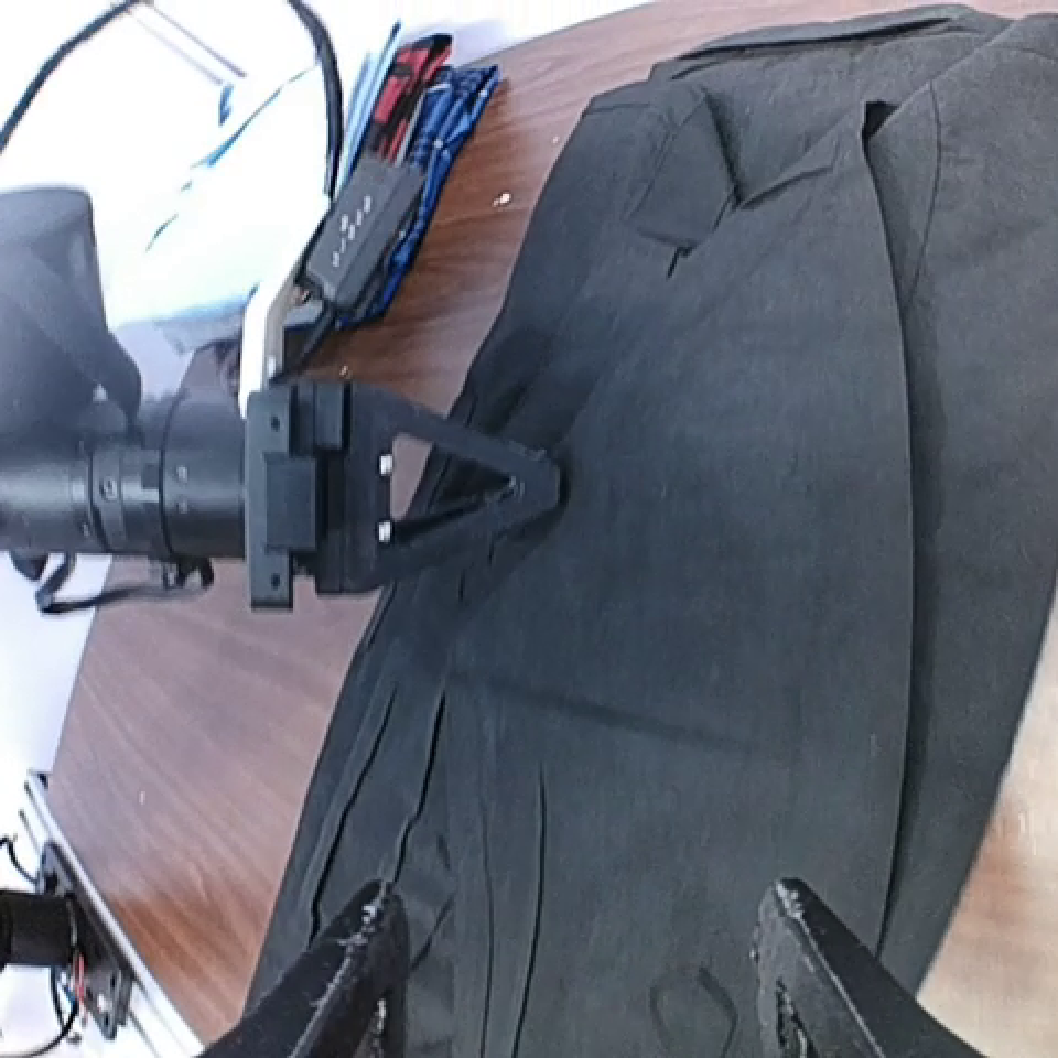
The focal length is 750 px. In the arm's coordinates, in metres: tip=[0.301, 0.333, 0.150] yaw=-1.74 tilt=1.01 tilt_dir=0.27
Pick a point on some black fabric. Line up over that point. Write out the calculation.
Black fabric: pixel (787, 336)
Going straight down, the gripper lands at: (838, 878)
Error right in the image ≈ 0.012 m (measured in the arm's xy plane; from this camera angle, the point appears left of the landing spot)
Error up in the image ≈ 0.178 m
Image right, in the arm's axes = (cos(yaw), sin(yaw)) = (cos(-1.74), sin(-1.74)) = (-0.168, -0.986)
Image up, in the arm's axes = (-sin(yaw), cos(yaw)) = (0.986, -0.168)
Move = error right * image right + error up * image up = 0.012 * (-0.168, -0.986) + 0.178 * (0.986, -0.168) = (0.173, -0.042) m
New position = tip + move = (0.301, 0.333) + (0.173, -0.042) = (0.474, 0.291) m
Length of the move = sqrt(0.173^2 + (-0.042)^2) = 0.178 m
Lined up already (within 0.02 m)? 0.178 >= 0.02, so no
